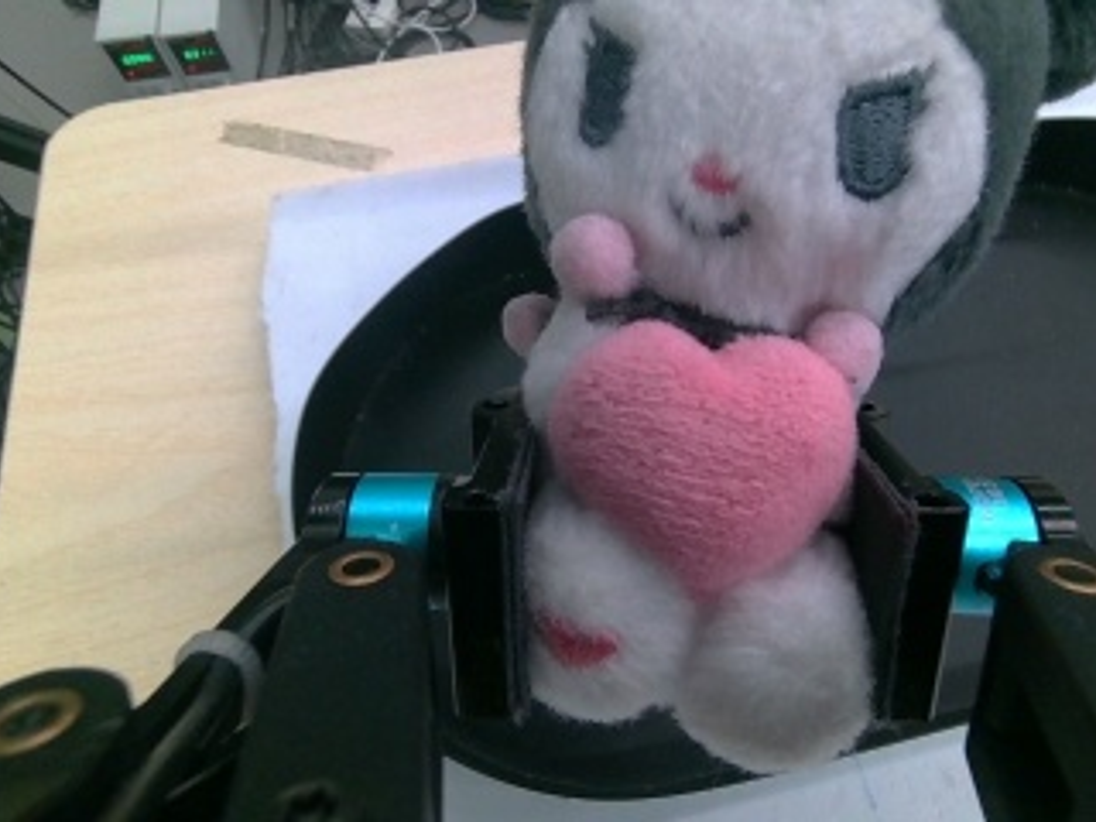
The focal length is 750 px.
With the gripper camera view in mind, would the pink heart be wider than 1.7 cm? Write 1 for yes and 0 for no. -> 1
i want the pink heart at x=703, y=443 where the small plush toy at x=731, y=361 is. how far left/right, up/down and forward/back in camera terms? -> 0.4 cm right / 0.9 cm up / 0.5 cm forward
